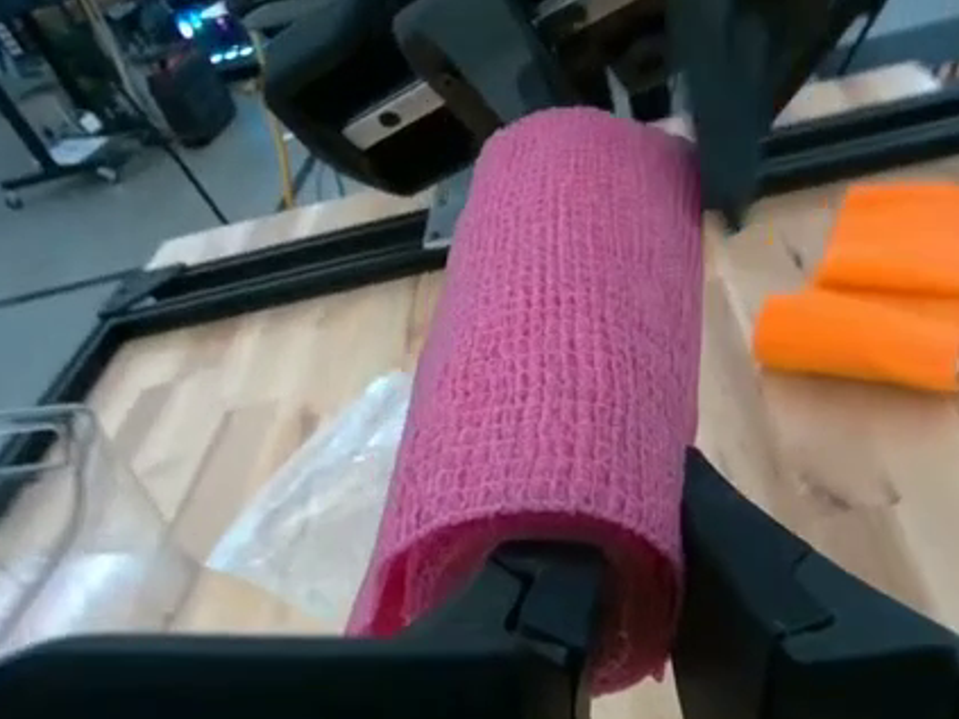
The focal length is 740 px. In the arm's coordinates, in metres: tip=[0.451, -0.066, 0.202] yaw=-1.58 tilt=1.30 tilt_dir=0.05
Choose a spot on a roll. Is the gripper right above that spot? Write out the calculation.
Roll: pixel (567, 343)
Going straight down, the gripper lands at: (629, 498)
Offset right in the image: about -0.003 m
Offset up in the image: about 0.001 m
Image right, in the arm's axes = (cos(yaw), sin(yaw)) = (cos(-1.58), sin(-1.58)) = (-0.009, -1.000)
Image up, in the arm's axes = (-sin(yaw), cos(yaw)) = (1.000, -0.009)
Move = offset right * image right + offset up * image up = -0.003 * (-0.009, -1.000) + 0.001 * (1.000, -0.009) = (0.001, 0.003) m
New position = tip + move = (0.451, -0.066) + (0.001, 0.003) = (0.452, -0.063) m
Distance to move = sqrt(0.001^2 + 0.003^2) = 0.003 m
Lined up (within 0.02 m)? 0.003 < 0.02, so yes
